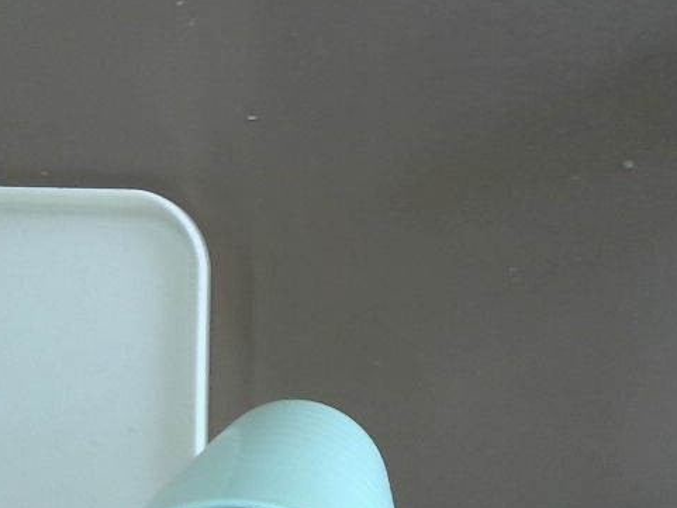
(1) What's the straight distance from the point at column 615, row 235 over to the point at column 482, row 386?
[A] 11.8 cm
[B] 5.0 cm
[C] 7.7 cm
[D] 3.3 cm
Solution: [C]
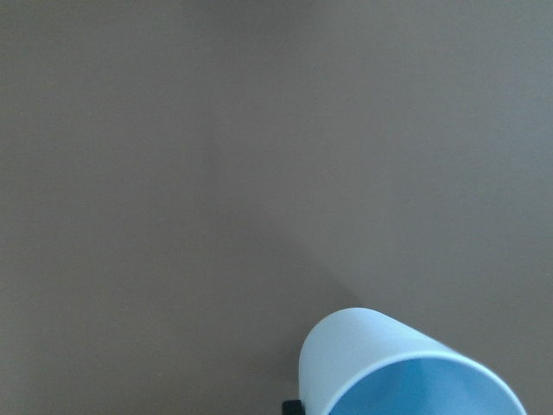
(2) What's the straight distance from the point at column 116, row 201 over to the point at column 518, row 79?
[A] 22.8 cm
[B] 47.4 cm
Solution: [A]
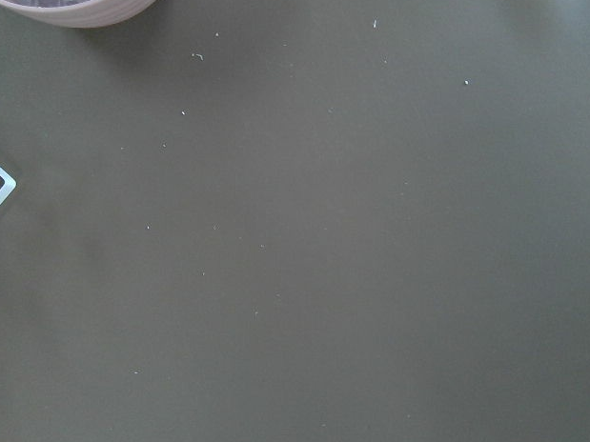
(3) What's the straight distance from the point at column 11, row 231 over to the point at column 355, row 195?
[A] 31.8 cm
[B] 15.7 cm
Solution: [A]
